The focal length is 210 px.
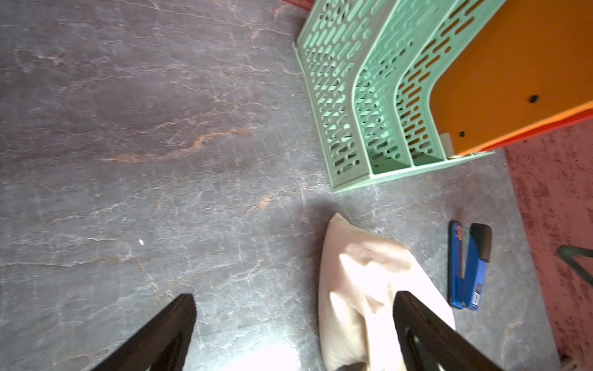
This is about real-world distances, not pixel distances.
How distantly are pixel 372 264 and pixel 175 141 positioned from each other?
10.57 inches

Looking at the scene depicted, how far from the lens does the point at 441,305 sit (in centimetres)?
21.7

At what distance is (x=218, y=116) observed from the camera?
0.29m

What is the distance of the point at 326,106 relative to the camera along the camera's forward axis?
324mm

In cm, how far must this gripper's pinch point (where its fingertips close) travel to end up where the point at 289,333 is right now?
21.5

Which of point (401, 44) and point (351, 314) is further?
point (401, 44)

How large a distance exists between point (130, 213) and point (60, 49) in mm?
192

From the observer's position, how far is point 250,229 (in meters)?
0.28

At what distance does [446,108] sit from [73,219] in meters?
0.50

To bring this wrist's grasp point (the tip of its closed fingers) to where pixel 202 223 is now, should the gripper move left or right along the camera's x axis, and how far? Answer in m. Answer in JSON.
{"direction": "left", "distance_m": 0.113}

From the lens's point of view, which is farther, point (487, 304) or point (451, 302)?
point (487, 304)

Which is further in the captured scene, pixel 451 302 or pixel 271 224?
pixel 451 302

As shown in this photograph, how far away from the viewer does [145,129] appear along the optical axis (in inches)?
9.91

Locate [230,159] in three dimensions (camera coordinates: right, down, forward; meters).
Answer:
(-0.087, -0.031, 0.285)

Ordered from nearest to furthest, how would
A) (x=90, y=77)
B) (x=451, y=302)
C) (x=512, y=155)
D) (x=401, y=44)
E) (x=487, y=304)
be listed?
(x=90, y=77), (x=401, y=44), (x=451, y=302), (x=487, y=304), (x=512, y=155)

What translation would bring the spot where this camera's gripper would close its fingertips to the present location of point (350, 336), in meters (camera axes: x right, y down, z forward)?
(0.055, 0.091, 0.111)

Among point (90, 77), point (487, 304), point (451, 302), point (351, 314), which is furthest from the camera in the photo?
point (487, 304)

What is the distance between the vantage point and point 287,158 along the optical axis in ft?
1.05

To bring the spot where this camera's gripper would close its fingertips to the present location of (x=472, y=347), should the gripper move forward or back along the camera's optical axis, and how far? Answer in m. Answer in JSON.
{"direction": "back", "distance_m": 0.032}

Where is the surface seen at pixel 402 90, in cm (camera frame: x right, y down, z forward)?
(19.6, -15.8, 37.6)

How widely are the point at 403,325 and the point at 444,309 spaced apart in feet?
0.60

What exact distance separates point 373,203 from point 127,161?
0.36 meters

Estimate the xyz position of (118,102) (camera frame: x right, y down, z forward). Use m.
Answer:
(-0.208, -0.090, 0.246)

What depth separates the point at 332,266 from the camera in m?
0.23

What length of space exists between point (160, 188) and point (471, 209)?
62.0 centimetres

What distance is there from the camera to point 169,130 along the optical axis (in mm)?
262

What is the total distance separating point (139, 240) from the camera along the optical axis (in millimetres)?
227
